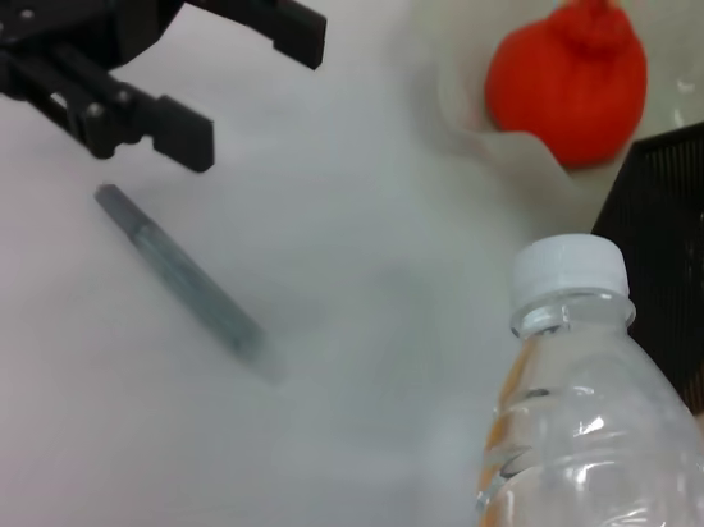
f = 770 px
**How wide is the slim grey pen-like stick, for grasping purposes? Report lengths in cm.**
1.5 cm.

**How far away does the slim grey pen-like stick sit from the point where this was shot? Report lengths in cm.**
35.5 cm.

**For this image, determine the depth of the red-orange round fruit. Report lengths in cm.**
39.8 cm.

